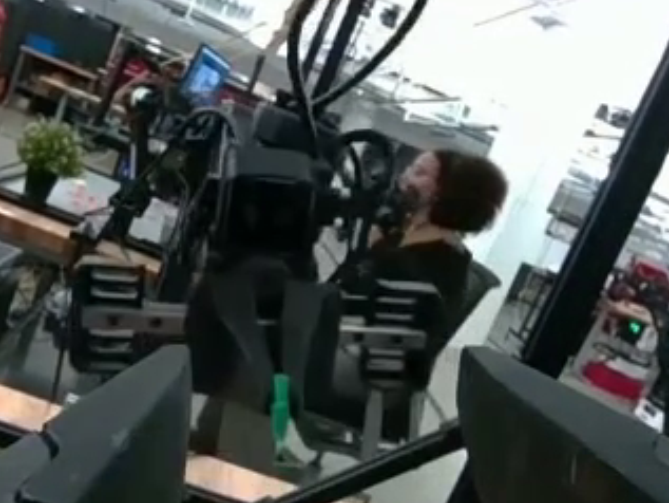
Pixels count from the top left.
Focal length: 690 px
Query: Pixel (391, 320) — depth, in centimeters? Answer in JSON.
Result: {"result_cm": 35.9}
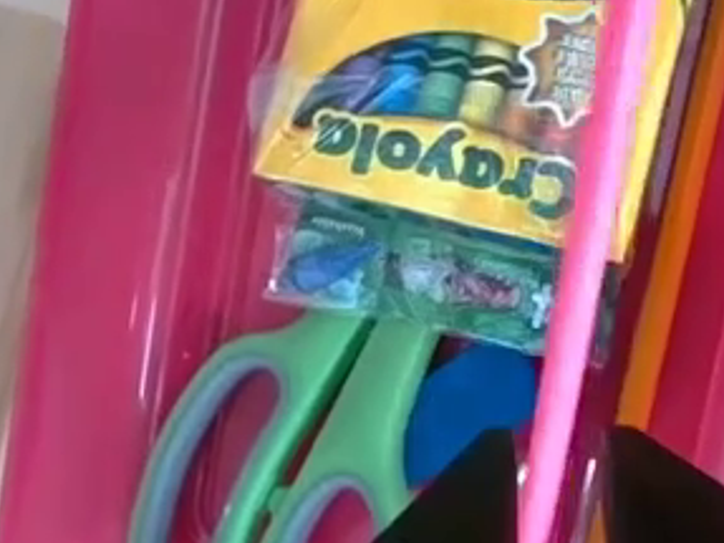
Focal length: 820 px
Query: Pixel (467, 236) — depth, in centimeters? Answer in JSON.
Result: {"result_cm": 15.5}
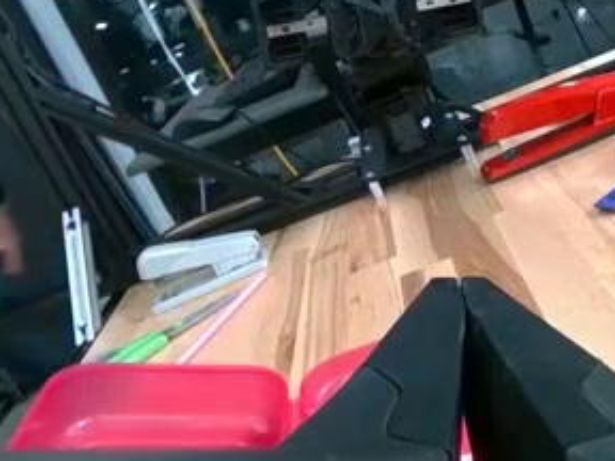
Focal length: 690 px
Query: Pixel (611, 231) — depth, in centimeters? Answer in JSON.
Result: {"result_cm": 46.2}
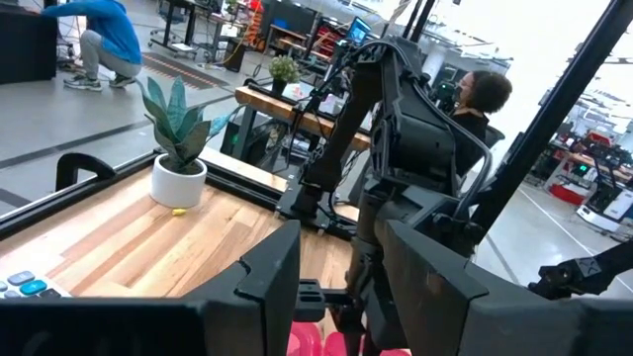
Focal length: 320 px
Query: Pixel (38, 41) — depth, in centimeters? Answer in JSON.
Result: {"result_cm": 282.9}
